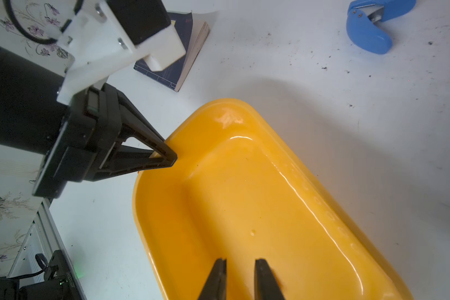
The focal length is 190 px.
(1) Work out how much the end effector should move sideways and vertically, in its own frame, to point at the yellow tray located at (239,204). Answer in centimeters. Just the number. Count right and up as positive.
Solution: (0.3, -5.6)
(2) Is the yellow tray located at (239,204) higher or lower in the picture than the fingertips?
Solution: higher
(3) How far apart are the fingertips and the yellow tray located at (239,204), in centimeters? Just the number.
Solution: 13.4
